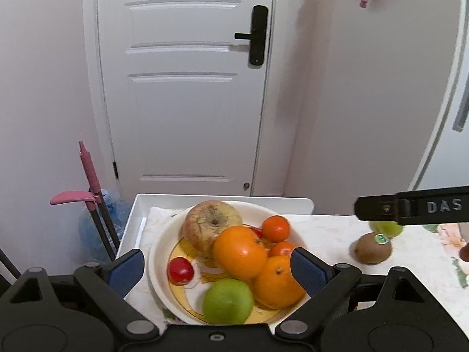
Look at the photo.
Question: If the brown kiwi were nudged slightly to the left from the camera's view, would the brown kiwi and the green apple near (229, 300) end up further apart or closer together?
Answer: closer together

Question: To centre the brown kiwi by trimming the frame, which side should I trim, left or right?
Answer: left

